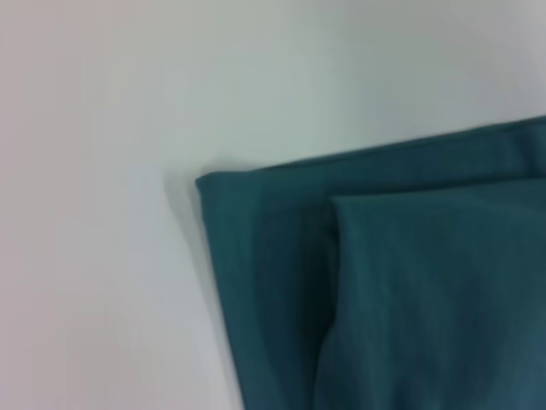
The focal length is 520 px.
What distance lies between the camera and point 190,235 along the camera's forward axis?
0.225 m

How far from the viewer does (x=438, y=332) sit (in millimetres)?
223

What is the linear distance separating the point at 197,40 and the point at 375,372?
172 millimetres

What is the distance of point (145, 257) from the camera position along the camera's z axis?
0.218 meters

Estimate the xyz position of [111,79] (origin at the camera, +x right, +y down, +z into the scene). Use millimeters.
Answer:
(-71, -58, 237)

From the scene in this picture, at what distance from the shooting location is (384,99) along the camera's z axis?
0.887 feet

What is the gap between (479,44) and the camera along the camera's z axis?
0.973 feet

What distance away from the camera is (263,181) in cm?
23.7

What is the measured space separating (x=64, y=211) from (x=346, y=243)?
11.7 cm

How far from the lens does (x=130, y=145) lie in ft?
0.755

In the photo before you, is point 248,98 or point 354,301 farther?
point 248,98

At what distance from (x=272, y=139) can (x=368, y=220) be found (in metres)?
0.061

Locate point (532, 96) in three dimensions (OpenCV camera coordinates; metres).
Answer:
(0.149, -0.063, 0.295)

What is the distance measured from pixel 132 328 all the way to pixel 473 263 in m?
0.152

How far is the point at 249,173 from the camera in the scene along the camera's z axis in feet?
0.772

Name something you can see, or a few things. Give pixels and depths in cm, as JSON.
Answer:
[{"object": "shirt", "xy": [384, 299], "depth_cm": 21.5}]

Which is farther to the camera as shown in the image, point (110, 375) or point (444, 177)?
point (444, 177)
